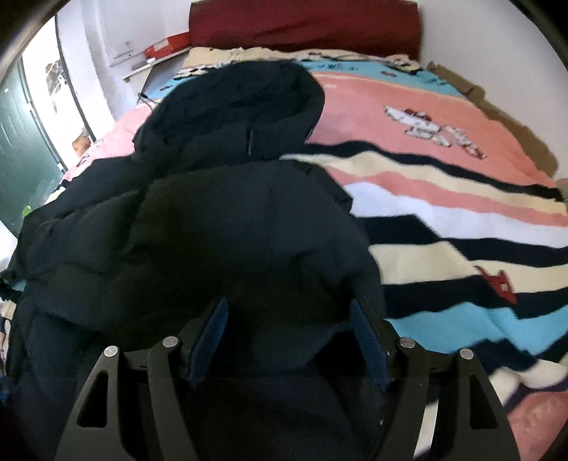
Q: What's the camera's distance to point (434, 108) in millimeters? Reply in plain English.
A: I'd say 468 millimetres.
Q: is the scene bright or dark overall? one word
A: Bright
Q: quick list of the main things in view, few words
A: black garment, patterned bedding, dark red headboard, gripper fingers
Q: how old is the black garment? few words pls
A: can't tell from a photo
Q: At what distance from the camera does the striped blanket at (461, 220) appear in millimeters? Reply in plain English.
A: 223 millimetres from the camera.
